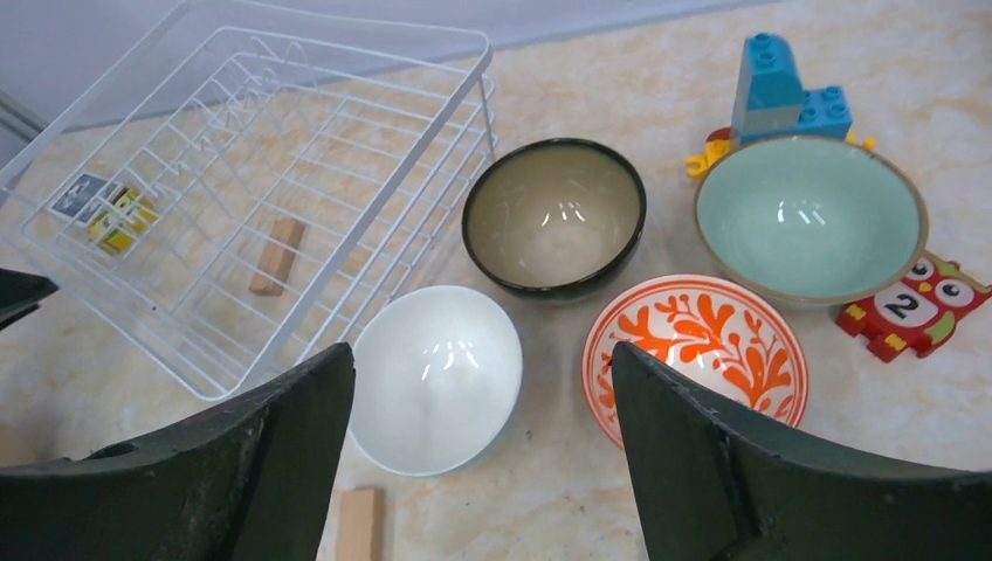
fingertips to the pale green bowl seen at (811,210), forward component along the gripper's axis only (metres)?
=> about 0.161 m
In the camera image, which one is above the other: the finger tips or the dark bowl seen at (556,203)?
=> the dark bowl seen at (556,203)
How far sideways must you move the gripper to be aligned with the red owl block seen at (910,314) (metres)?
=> 0.246 m right
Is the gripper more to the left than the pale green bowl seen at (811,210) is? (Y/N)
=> Y
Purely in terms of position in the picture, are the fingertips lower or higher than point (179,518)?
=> higher
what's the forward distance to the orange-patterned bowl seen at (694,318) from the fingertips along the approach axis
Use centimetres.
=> about 10.0 cm
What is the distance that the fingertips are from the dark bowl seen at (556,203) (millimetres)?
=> about 254 mm
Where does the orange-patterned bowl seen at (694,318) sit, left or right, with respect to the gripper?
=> right
